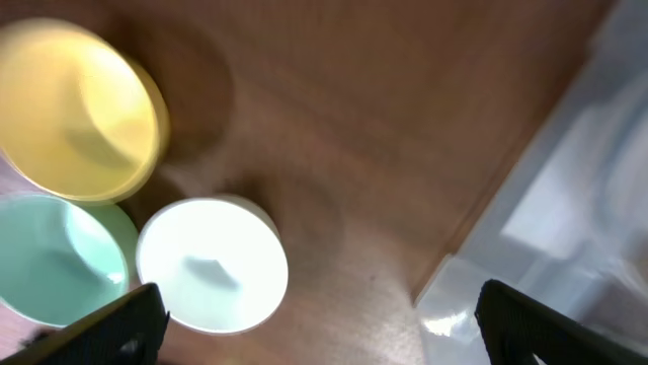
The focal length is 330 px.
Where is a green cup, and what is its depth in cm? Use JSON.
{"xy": [68, 242], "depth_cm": 30.6}
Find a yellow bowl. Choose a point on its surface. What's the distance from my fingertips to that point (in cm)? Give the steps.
Where the fingertips would meet: at (321, 300), depth ≈ 9.5 cm
Yellow bowl: at (84, 120), depth ≈ 27.2 cm
Ahead = object depth − fingertip depth = 27.2 − 9.5 = 17.7 cm
Right of the fingertips ≈ -20.0 cm
Down from the fingertips ≈ -8.7 cm
Distance = √(ahead² + right² + down²) = √(17.7² + (-20.0)² + (-8.7)²) = 28.1 cm
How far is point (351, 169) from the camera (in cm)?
28.2
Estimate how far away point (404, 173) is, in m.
0.282
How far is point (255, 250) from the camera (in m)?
0.299
